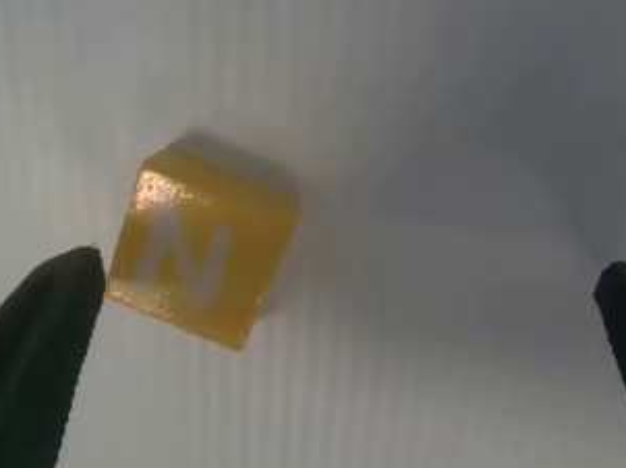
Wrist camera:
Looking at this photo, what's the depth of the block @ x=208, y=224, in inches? 4.8 in
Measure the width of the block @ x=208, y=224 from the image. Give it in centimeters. 2.9 cm
